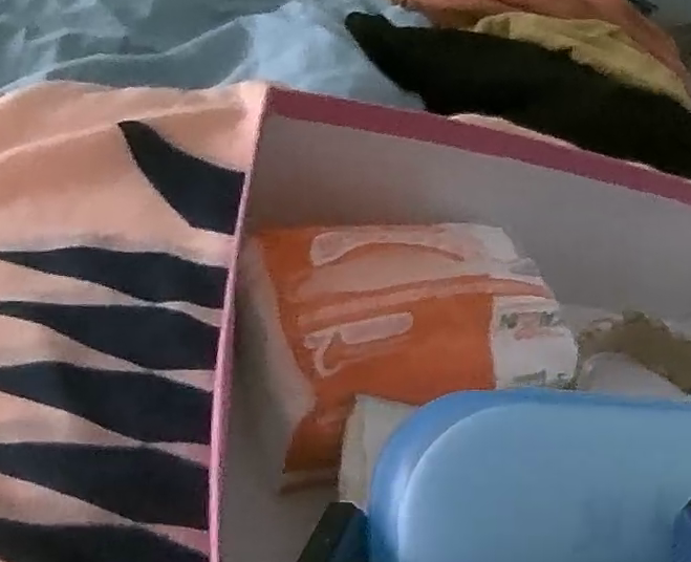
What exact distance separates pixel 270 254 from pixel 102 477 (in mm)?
114

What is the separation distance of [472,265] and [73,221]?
0.730ft

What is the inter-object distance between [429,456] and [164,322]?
224 millimetres

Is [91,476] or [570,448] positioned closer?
[570,448]

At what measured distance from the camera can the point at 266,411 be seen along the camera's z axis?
0.237m

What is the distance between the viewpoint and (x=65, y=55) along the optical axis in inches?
23.98

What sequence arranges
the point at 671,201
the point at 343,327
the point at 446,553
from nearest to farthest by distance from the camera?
1. the point at 446,553
2. the point at 343,327
3. the point at 671,201

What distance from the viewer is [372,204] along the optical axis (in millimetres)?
303

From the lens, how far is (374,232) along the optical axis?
27.0 cm

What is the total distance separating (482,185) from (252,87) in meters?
0.231

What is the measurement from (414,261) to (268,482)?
10.6cm

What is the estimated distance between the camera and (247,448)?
10.08 inches

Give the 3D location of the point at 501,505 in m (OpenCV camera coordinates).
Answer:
(0.026, 0.039, 0.104)

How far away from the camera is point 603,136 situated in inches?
28.67

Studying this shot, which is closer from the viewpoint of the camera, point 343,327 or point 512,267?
point 343,327

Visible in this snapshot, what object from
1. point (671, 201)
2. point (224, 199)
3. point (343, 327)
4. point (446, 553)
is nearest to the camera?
point (446, 553)

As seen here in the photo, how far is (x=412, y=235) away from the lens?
0.276 meters

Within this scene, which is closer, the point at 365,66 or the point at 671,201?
the point at 671,201

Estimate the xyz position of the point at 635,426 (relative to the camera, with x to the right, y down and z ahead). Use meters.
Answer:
(0.056, 0.028, 0.114)

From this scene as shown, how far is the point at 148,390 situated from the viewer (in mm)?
280

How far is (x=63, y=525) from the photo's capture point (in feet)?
0.752

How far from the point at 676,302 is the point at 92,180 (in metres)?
0.361

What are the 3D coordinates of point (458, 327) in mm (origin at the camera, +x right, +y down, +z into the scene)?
(44, 18, 247)
